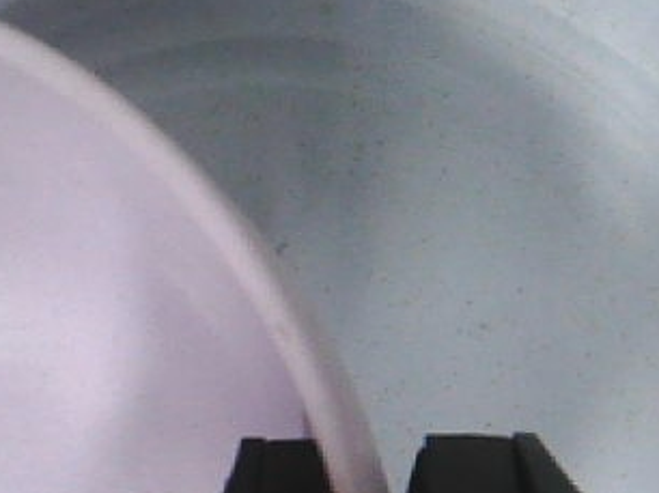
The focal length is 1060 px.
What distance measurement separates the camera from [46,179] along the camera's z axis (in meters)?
0.146

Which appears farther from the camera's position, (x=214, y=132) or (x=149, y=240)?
(x=214, y=132)

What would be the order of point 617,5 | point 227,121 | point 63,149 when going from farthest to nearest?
1. point 227,121
2. point 617,5
3. point 63,149

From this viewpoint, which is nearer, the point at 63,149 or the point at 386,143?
the point at 63,149

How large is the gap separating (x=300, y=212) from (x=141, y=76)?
0.117 feet

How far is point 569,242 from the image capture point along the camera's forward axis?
0.171 meters

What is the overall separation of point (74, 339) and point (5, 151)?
3.2 cm

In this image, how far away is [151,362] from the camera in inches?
6.16

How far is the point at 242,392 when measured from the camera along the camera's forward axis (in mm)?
148

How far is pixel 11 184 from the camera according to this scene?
14.9 cm

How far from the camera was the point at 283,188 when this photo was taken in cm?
18.0

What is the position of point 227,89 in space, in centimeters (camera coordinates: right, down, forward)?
(-1.7, -2.7, 18.3)

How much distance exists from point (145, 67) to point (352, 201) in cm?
4.2

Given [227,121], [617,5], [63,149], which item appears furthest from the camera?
[227,121]

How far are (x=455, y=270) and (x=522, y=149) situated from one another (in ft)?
0.074

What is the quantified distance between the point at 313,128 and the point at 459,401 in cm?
5.2

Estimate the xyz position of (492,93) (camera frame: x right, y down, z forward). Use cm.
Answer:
(2.7, -2.5, 17.3)

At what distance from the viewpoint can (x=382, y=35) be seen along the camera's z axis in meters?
0.175

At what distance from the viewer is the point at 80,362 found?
162 millimetres

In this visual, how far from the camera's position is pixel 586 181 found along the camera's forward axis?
0.561 ft

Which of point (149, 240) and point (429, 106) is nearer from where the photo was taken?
point (149, 240)

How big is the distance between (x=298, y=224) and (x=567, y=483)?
0.281 ft

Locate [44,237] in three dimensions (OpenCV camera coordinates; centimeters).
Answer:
(-4.0, -0.1, 15.5)
